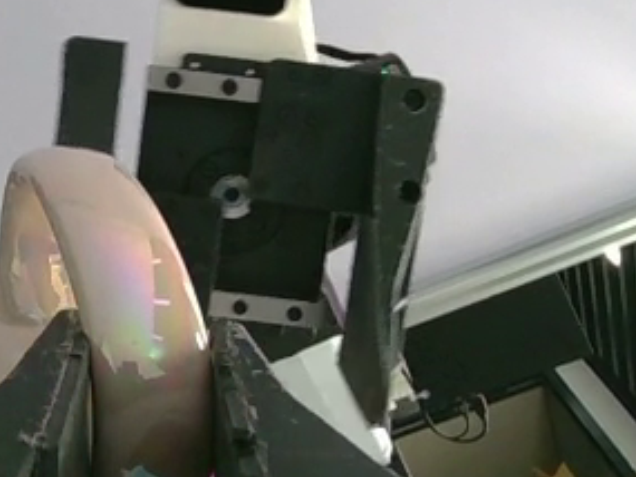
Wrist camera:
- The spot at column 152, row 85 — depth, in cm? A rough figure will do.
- About 31 centimetres
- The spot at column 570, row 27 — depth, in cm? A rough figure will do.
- About 83 centimetres
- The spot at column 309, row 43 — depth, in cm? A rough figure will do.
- About 33 centimetres
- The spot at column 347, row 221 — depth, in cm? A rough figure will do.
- About 33 centimetres
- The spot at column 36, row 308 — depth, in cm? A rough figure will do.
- About 16 centimetres
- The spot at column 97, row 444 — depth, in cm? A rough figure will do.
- About 12 centimetres
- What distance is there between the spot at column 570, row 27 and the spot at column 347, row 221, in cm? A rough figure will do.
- About 58 centimetres
